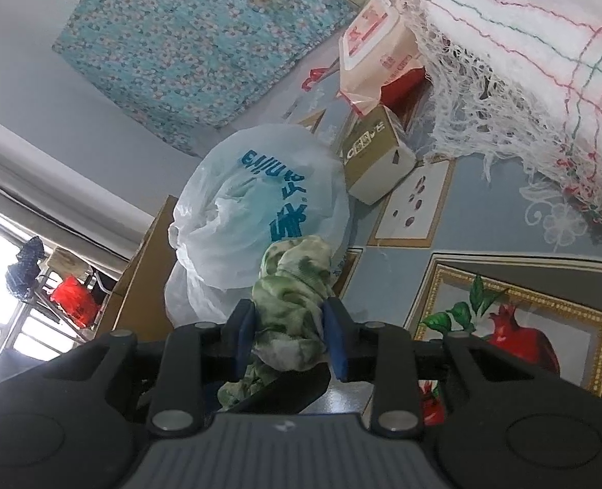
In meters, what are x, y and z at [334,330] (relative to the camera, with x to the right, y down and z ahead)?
(0.010, 0.026, 0.114)

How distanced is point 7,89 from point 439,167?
231.3 centimetres

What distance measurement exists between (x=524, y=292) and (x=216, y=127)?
2144 millimetres

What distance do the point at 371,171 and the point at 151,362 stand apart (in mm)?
211

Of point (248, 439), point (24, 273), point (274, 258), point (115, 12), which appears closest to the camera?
point (248, 439)

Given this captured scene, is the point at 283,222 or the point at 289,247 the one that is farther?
the point at 283,222

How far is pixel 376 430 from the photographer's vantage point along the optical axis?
0.058 meters

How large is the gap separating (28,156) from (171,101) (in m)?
0.882

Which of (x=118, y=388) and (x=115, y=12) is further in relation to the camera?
(x=115, y=12)

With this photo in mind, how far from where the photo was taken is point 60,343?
258.6 cm

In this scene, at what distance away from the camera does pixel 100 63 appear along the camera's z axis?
186.9 cm

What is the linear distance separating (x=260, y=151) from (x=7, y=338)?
314.1 centimetres

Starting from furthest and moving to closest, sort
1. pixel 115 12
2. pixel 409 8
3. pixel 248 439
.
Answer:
pixel 115 12 → pixel 409 8 → pixel 248 439

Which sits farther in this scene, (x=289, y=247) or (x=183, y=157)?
(x=183, y=157)

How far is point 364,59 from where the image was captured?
303 mm

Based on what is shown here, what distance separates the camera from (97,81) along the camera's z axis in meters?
1.964

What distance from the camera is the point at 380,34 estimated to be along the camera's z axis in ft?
0.973

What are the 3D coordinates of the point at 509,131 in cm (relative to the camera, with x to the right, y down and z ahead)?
(11.2, -5.9, 17.7)

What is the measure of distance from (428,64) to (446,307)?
0.191 m

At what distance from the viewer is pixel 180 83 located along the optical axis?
6.372ft

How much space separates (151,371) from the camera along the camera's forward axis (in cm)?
8.5

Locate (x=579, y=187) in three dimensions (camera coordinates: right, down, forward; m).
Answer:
(0.117, -0.023, 0.129)

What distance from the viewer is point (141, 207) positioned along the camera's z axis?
1.794 m
